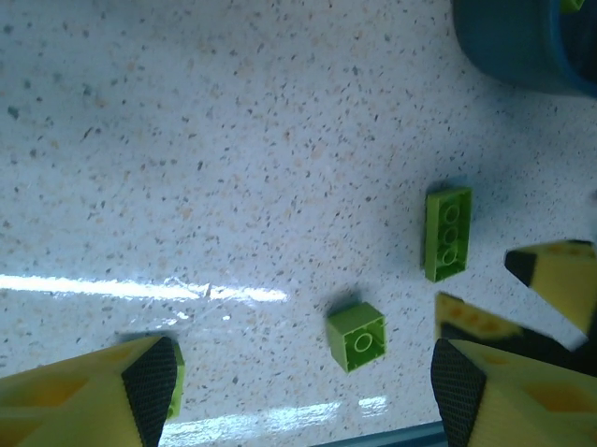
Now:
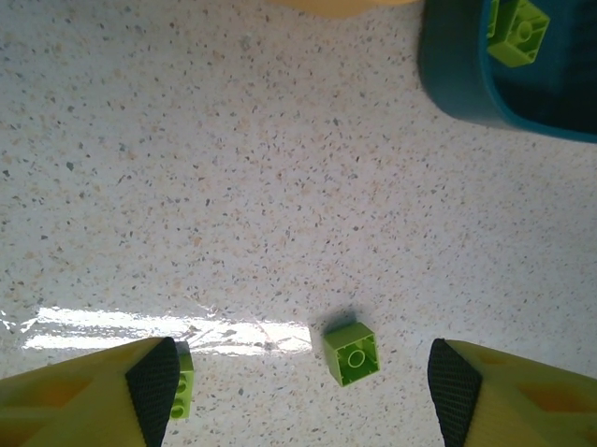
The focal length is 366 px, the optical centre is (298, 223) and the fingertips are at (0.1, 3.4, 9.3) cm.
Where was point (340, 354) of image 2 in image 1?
[347, 340]
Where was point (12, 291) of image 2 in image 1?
out of view
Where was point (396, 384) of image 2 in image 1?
[395, 362]
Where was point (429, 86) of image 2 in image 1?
[463, 32]
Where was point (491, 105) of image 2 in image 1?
[549, 60]
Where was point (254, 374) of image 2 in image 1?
[251, 361]
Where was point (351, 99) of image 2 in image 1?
[374, 43]
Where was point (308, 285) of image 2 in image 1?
[313, 263]
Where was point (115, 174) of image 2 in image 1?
[79, 126]
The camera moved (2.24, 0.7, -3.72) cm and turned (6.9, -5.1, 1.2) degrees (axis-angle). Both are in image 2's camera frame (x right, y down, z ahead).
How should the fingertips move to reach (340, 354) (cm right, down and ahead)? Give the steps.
In image 1: (347, 340)
Lens distortion: small
Without the rotation = (347, 340) rotated by (-6.9, 5.1, -1.2) degrees = (387, 392)
Disparity in x = 387 - 340 = 47 px
Pixels from centre = 387 - 298 = 89 px
Depth = (focal length × move right - pixels from centre × move ahead) / disparity = (366 × 2.24 - 89 × (-3.72)) / 47 = (819.84 - (-331.08)) / 47 = 1150.92 / 47 = 24.5 cm
Right of the camera = (x - centre x) × depth / focal length = (340 - 298) × 24.5 / 366 = 2.8 cm
Down from the camera = (y - centre y) × depth / focal length = (354 - 223) × 24.5 / 366 = 8.8 cm
Offset = (right, down, depth) - fingertips = (2.8, 8.8, 24.5) - (0.1, 3.4, 9.3) = (2.7, 5.4, 15.2) cm
Would closing now pinch that exact spot? no
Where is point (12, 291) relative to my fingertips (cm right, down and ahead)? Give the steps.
In image 1: out of view, so can't triangulate
Depth by eye ≈ 18.8 cm
Right of the camera ≈ -14.9 cm
Down from the camera ≈ 3.5 cm
Offset = (right, down, depth) - fingertips = (-14.9, 3.5, 18.8) - (0.1, 3.4, 9.3) = (-15.0, 0.1, 9.5) cm
Would closing now pinch that exact spot? no
